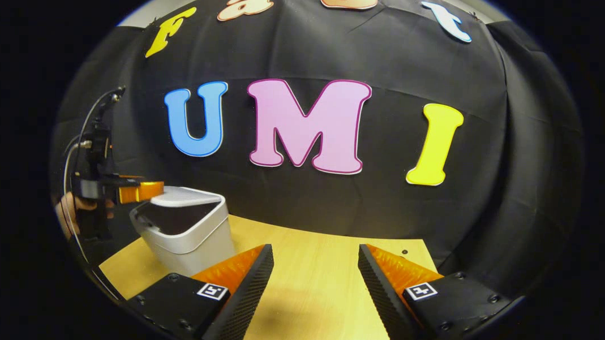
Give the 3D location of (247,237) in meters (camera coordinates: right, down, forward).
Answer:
(-0.234, 0.322, 0.686)

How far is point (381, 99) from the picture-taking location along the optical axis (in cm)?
44.6

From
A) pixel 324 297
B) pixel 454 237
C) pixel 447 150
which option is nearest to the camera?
pixel 324 297

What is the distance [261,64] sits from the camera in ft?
1.531

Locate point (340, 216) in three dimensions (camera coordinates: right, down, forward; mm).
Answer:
(146, 207, 666)

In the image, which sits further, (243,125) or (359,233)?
(359,233)

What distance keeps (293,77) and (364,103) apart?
0.227 m

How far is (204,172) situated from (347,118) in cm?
62.1

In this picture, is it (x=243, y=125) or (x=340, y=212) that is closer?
(x=243, y=125)

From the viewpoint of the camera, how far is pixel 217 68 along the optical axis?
484 mm

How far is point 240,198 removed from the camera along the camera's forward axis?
0.736 meters

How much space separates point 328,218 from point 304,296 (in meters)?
0.357

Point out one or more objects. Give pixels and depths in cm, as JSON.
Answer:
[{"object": "light wooden table", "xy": [314, 302], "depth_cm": 39.1}, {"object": "white bin", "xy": [196, 242], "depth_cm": 29.2}]

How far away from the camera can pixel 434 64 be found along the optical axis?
34.9 cm

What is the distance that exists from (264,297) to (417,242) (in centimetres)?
67.2

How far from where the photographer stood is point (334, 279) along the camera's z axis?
48.5 cm

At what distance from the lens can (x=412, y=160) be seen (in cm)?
49.9

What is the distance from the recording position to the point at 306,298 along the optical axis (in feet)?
1.339
